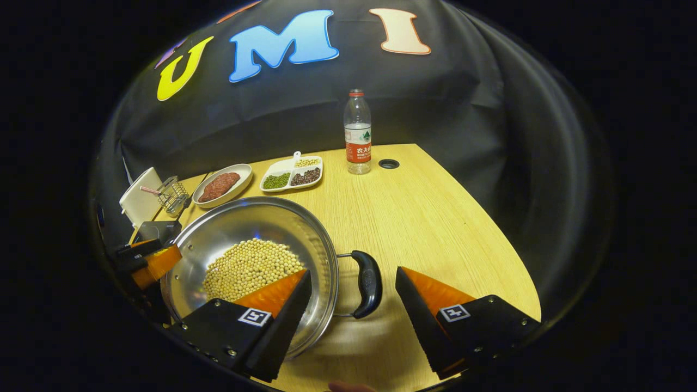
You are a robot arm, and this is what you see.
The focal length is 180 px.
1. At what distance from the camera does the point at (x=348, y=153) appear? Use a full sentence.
From the viewpoint of this photo, the point at (x=348, y=153) is 39.3 centimeters away.
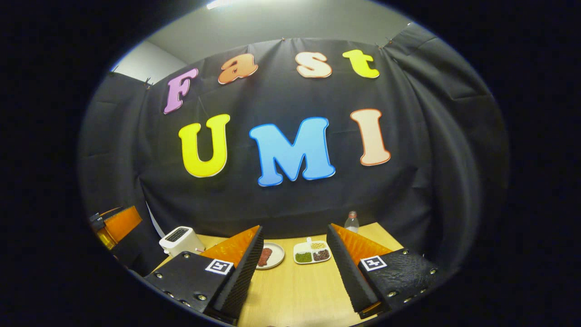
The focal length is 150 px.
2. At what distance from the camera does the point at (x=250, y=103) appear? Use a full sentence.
From the viewpoint of this photo, the point at (x=250, y=103) is 58.1 centimeters away.
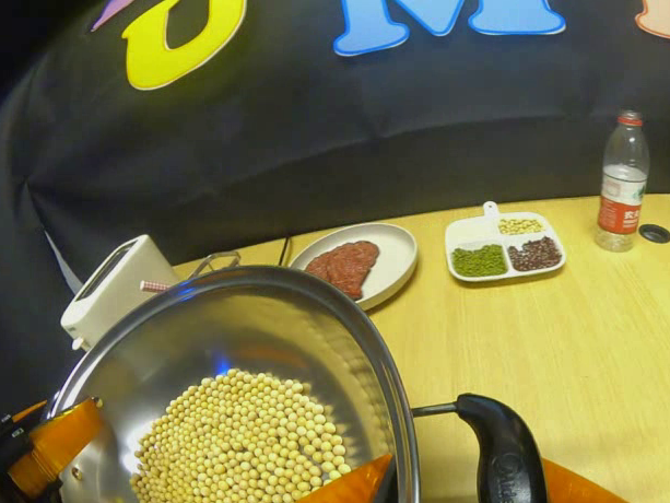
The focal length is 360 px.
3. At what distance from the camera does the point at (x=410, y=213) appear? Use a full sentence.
From the viewpoint of this photo, the point at (x=410, y=213) is 63.4 centimeters away.
